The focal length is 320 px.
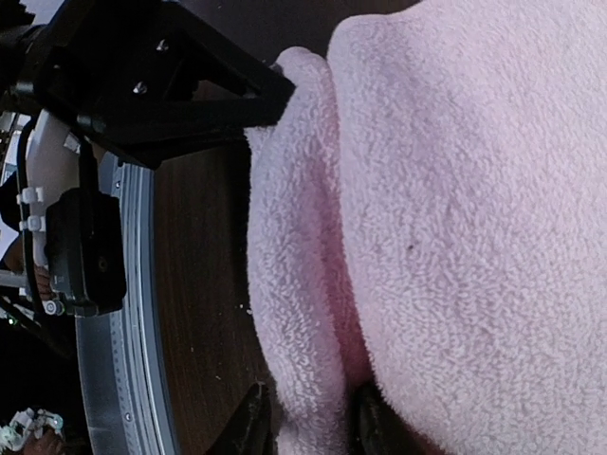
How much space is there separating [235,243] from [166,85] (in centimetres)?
8.6

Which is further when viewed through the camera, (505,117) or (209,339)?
(209,339)

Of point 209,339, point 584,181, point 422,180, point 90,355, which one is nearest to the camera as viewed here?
point 584,181

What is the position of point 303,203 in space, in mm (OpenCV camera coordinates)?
(-2, -7, 105)

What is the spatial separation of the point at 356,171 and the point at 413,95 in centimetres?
3.3

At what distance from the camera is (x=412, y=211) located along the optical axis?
3.57 inches

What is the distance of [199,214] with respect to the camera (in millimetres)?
200

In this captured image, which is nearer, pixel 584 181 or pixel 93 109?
pixel 584 181

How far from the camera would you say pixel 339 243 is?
0.344 ft

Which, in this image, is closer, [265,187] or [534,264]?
[534,264]

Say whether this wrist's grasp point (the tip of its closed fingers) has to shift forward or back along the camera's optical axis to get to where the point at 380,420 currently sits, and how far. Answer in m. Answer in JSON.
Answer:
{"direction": "back", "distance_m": 0.024}

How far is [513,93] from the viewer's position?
0.254ft

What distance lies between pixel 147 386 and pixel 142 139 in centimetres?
23.4

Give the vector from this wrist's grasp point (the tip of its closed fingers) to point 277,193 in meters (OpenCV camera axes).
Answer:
(-0.012, -0.065, 0.014)

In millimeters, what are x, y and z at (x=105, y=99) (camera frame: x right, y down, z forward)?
(-78, -48, 100)

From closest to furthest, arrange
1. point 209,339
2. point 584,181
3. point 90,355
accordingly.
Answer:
1. point 584,181
2. point 209,339
3. point 90,355

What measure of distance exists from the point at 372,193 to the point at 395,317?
3.8cm

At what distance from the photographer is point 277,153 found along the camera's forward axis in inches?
4.41

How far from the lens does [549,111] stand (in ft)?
0.23

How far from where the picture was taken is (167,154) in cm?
14.1

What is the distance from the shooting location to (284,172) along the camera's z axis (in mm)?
108

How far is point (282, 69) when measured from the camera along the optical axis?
5.18 inches

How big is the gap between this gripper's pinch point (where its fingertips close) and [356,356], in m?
0.02

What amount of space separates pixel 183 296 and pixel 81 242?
0.341ft

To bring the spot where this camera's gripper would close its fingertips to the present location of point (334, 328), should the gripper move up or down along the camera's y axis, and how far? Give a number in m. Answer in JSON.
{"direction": "up", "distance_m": 0.023}

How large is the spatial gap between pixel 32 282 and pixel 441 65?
0.590 feet

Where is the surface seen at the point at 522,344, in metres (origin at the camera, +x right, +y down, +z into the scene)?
(0.055, 0.031, 0.066)
